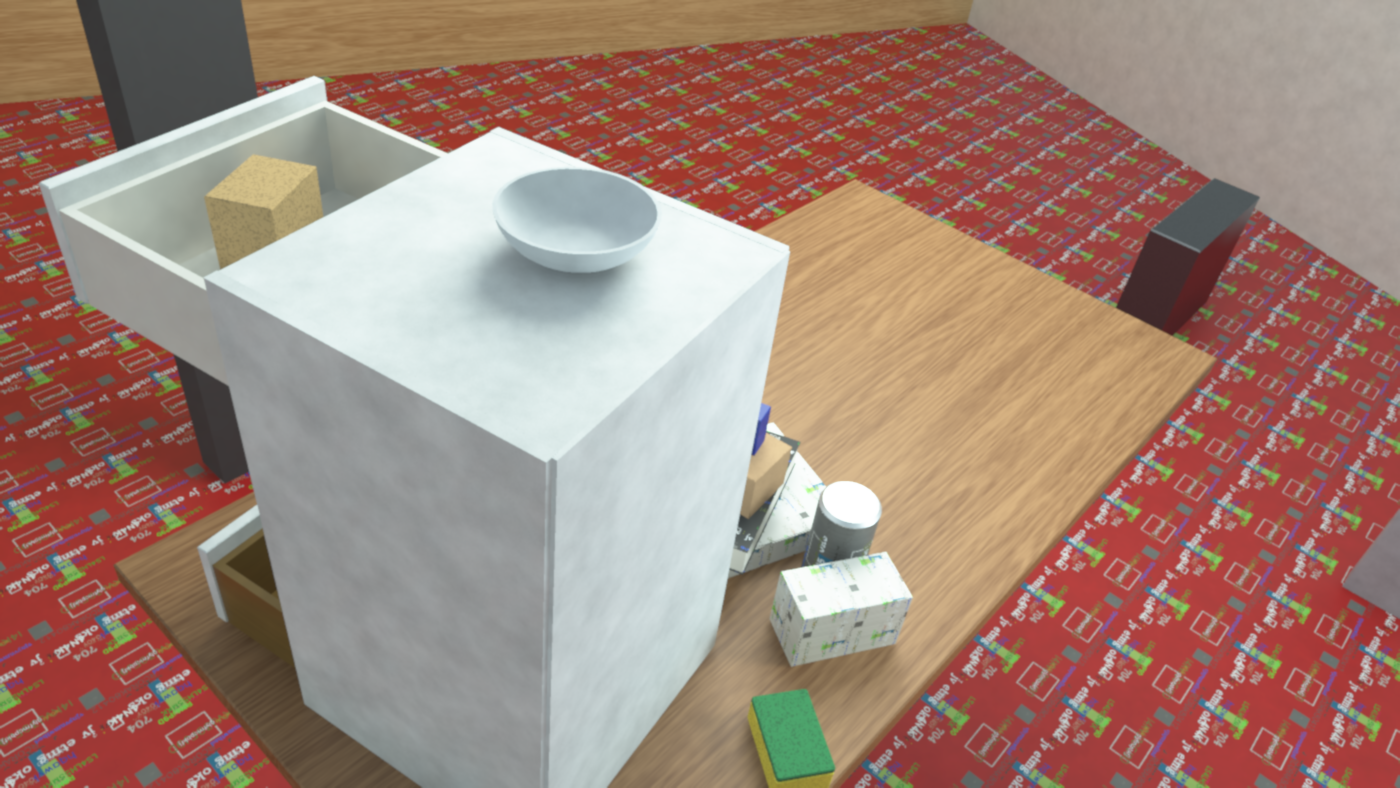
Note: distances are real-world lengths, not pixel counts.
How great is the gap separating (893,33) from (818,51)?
50.0cm

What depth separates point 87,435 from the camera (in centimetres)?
242.7

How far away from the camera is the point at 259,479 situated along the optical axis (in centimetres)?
78.0

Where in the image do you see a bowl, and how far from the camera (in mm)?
(576, 218), 764 mm

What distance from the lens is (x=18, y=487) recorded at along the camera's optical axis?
7.506 feet

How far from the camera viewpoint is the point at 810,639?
1045 mm

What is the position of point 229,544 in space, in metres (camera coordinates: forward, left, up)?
(0.978, 0.440, -0.141)

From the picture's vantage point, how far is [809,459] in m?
1.308

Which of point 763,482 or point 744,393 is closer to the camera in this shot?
point 744,393

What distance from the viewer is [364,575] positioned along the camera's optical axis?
769mm

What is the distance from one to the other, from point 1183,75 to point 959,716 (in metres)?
3.101

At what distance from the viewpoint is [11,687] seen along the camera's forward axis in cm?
192.8

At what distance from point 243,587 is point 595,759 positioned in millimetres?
362

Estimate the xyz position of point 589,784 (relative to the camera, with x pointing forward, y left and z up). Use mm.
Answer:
(896, 94, -334)

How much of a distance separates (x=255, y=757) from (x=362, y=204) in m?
1.475

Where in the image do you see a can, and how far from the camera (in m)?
(842,524), 1.064 m

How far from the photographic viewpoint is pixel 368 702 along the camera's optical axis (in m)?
0.892

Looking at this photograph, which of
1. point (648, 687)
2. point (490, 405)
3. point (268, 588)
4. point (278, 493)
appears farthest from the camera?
point (268, 588)

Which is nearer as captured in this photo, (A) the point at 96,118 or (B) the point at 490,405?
(B) the point at 490,405
